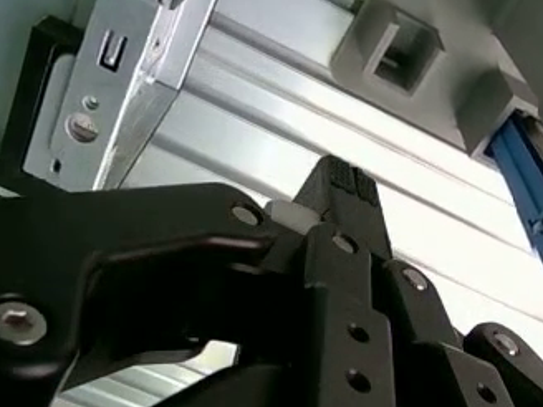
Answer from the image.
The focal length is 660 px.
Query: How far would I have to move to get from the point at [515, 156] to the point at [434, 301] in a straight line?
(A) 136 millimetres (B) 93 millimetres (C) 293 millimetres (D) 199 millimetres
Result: (D)
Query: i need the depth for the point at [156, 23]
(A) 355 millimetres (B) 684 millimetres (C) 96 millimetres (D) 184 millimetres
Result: (D)
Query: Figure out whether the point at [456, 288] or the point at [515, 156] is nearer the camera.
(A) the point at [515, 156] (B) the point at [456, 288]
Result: (A)
